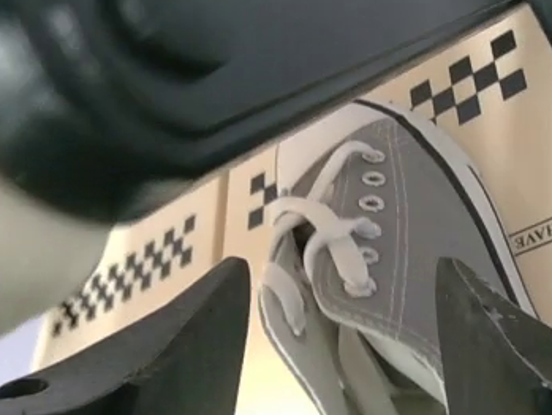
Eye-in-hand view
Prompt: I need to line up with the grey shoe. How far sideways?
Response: right: 0.5 inches

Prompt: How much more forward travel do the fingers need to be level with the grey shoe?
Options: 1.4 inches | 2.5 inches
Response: 2.5 inches

